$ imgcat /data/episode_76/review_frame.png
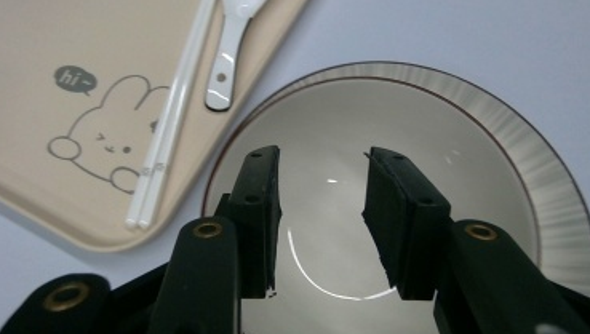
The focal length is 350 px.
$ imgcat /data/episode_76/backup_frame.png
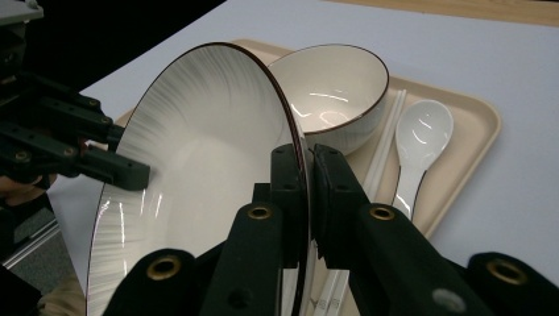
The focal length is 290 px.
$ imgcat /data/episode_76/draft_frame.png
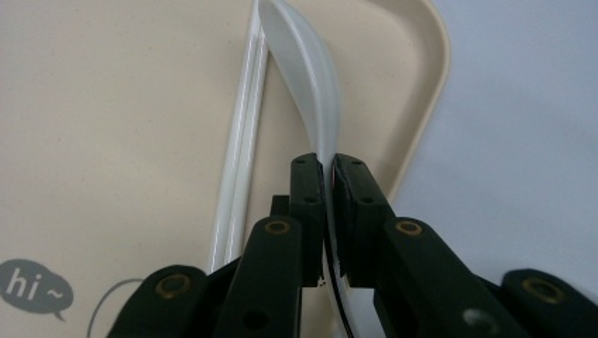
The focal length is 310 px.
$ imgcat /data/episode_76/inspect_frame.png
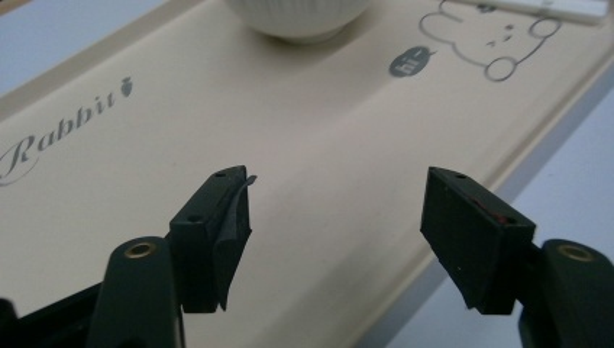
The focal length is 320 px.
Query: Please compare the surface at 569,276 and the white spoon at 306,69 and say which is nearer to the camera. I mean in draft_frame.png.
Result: the white spoon at 306,69
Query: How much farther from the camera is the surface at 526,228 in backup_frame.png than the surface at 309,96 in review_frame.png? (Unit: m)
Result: 0.042 metres
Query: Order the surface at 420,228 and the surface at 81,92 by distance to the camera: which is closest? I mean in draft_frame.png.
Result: the surface at 420,228
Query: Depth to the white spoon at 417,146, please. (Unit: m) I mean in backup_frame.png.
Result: about 0.234 metres
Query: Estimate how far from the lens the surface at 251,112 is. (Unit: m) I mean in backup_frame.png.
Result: about 0.170 metres
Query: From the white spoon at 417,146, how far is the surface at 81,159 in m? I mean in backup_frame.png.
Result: about 0.252 metres
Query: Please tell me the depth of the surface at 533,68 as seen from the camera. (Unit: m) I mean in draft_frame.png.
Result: about 0.145 metres
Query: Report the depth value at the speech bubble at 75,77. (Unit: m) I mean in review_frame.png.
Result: about 0.229 metres
